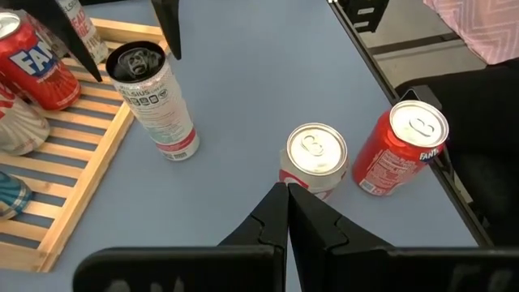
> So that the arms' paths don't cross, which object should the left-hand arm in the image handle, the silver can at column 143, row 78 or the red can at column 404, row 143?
the silver can
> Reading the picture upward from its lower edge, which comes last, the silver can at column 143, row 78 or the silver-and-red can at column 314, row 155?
the silver can
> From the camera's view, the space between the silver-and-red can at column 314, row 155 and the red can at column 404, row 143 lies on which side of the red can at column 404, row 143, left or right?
left
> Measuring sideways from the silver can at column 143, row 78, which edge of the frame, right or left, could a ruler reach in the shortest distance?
left
